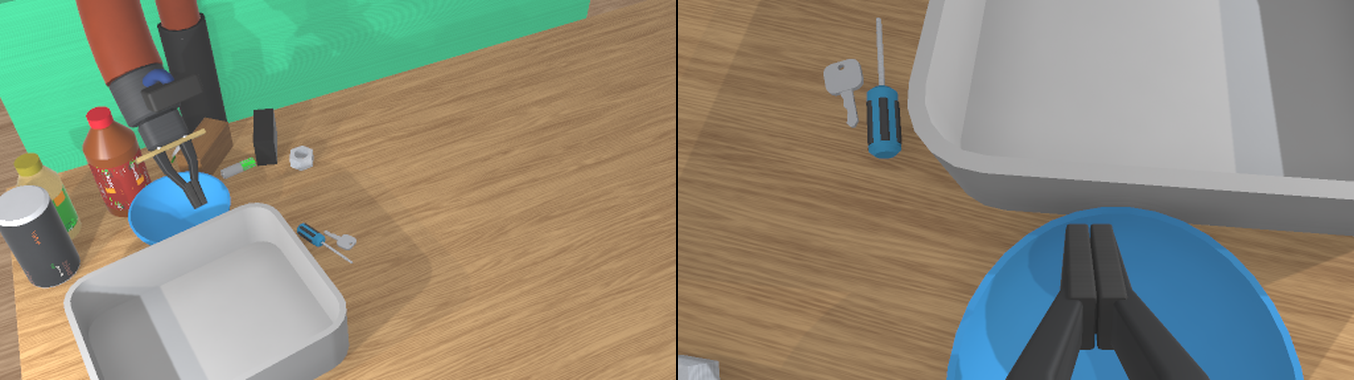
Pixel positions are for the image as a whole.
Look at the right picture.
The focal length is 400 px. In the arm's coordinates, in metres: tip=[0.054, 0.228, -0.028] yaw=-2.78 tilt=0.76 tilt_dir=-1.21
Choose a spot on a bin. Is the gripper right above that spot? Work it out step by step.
Bin: at (1200, 30)
Spot straight below the gripper: (1079, 262)
Offset right in the picture ~ 0.080 m
Offset up in the picture ~ 0.141 m
Picture right, in the arm's axes = (cos(yaw), sin(yaw)) = (cos(-2.78), sin(-2.78)) = (-0.935, -0.354)
Picture up, in the arm's axes = (-sin(yaw), cos(yaw)) = (0.354, -0.935)
Move = offset right * picture right + offset up * picture up = 0.080 * (-0.935, -0.354) + 0.141 * (0.354, -0.935) = (-0.025, -0.160) m
Target = tip + move = (0.054, 0.228) + (-0.025, -0.160) = (0.029, 0.068) m
Length of the move = sqrt((-0.025)**2 + (-0.160)**2) = 0.162 m
Lined up (within 0.02 m)? 0.162 >= 0.02, so no
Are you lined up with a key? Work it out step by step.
Key: at (845, 85)
Spot straight below the gripper: (1079, 262)
Offset right in the picture ~ -0.138 m
Offset up in the picture ~ 0.102 m
Picture right, in the arm's axes = (cos(yaw), sin(yaw)) = (cos(-2.78), sin(-2.78)) = (-0.935, -0.354)
Picture up, in the arm's axes = (-sin(yaw), cos(yaw)) = (0.354, -0.935)
Move = offset right * picture right + offset up * picture up = -0.138 * (-0.935, -0.354) + 0.102 * (0.354, -0.935) = (0.165, -0.047) m
Target = tip + move = (0.054, 0.228) + (0.165, -0.047) = (0.219, 0.181) m
Length of the move = sqrt(0.165**2 + (-0.047)**2) = 0.172 m
Lined up (within 0.02 m)? 0.172 >= 0.02, so no
